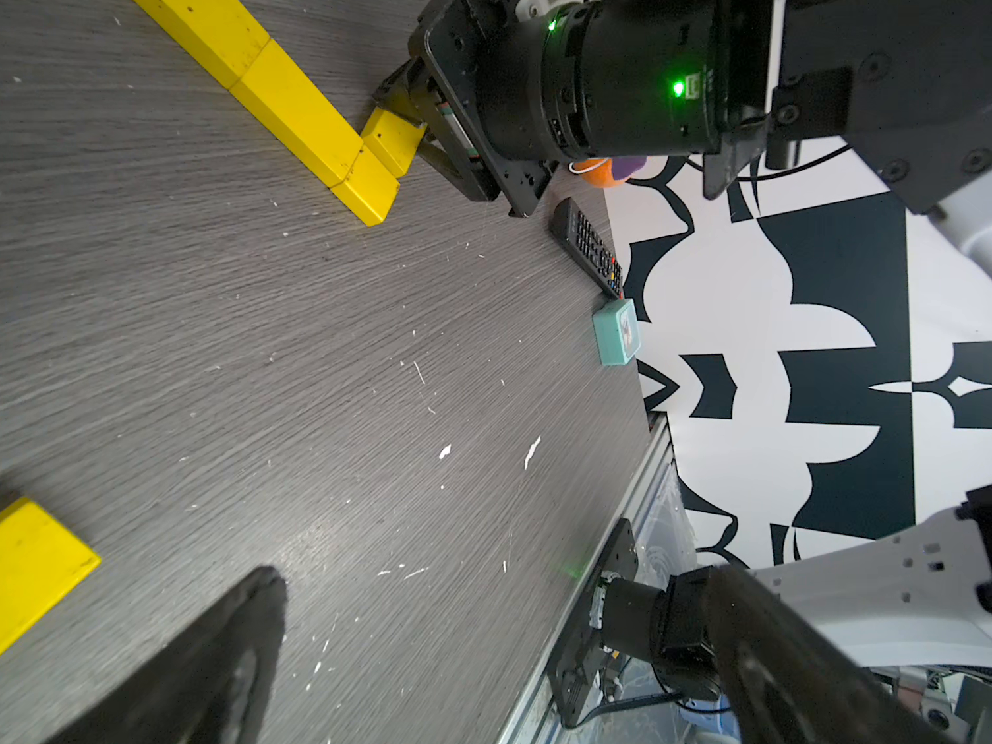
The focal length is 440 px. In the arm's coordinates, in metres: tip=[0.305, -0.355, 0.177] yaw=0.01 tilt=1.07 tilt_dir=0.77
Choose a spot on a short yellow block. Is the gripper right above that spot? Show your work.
Short yellow block: pixel (391, 136)
Spot straight below the gripper: (195, 513)
Gap right in the picture ≈ 0.075 m
Gap up in the picture ≈ 0.194 m
Picture right, in the arm's axes = (cos(yaw), sin(yaw)) = (cos(0.01), sin(0.01)) = (1.000, 0.010)
Picture up, in the arm's axes = (-sin(yaw), cos(yaw)) = (-0.010, 1.000)
Move = gap right × picture right + gap up × picture up = 0.075 × (1.000, 0.010) + 0.194 × (-0.010, 1.000) = (0.073, 0.195) m
New position = tip + move = (0.305, -0.355) + (0.073, 0.195) = (0.378, -0.160) m
Length of the move = √(0.073² + 0.195²) = 0.208 m
Lined up (within 0.02 m)? 0.208 ≥ 0.02, so no
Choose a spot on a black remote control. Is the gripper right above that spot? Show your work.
Black remote control: pixel (571, 227)
Spot straight below the gripper: (195, 513)
Gap right in the picture ≈ 0.302 m
Gap up in the picture ≈ 0.219 m
Picture right, in the arm's axes = (cos(yaw), sin(yaw)) = (cos(0.01), sin(0.01)) = (1.000, 0.010)
Picture up, in the arm's axes = (-sin(yaw), cos(yaw)) = (-0.010, 1.000)
Move = gap right × picture right + gap up × picture up = 0.302 × (1.000, 0.010) + 0.219 × (-0.010, 1.000) = (0.300, 0.222) m
New position = tip + move = (0.305, -0.355) + (0.300, 0.222) = (0.605, -0.133) m
Length of the move = √(0.300² + 0.222²) = 0.373 m
Lined up (within 0.02 m)? 0.373 ≥ 0.02, so no
